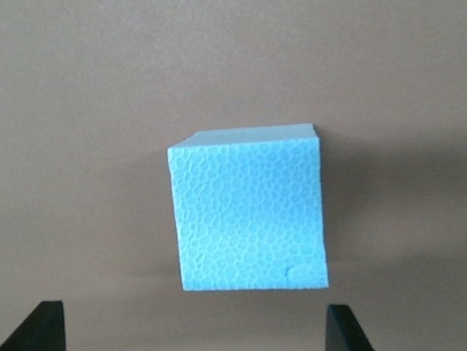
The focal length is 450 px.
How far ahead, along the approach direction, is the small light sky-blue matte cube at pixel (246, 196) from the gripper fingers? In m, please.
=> 0.008 m
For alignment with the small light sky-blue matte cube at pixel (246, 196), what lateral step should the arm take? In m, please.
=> 0.018 m to the right
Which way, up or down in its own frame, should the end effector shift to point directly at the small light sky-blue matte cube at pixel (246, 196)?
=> up
